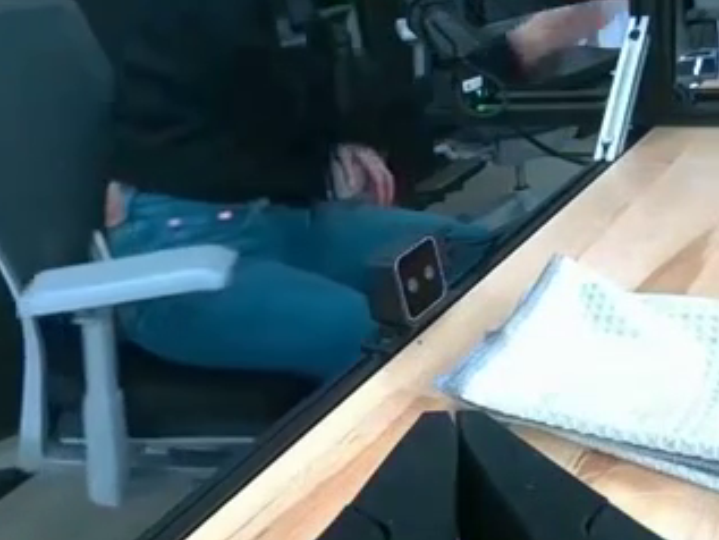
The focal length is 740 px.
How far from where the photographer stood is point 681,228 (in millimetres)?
527

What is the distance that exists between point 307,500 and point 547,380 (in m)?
0.125

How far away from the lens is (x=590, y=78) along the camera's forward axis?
2.672 ft

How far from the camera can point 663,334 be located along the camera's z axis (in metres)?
0.359

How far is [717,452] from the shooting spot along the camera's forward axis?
0.278 metres

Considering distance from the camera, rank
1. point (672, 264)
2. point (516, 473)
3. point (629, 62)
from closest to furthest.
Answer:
point (516, 473)
point (672, 264)
point (629, 62)

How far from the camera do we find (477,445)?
0.091m

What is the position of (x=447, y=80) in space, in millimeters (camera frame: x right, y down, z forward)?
(104, -220, 881)

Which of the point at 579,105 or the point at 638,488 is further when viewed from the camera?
the point at 579,105

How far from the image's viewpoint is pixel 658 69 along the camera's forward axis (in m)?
0.734

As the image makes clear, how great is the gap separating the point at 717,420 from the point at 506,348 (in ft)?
0.345

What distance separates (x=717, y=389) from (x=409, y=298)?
181mm

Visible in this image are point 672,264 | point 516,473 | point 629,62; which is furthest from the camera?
point 629,62

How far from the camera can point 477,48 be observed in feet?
2.816

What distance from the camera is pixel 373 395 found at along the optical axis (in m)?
0.397

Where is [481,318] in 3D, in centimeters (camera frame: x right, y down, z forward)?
(7.6, 3.0, 45.5)

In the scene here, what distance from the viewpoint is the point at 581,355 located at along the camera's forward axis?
362 millimetres

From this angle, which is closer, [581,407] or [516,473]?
[516,473]

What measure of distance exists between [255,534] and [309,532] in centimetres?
2.4

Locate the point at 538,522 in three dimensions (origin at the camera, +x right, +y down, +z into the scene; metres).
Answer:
(0.017, 0.024, 0.070)

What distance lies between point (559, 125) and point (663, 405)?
55.9 centimetres

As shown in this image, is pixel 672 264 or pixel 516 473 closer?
pixel 516 473
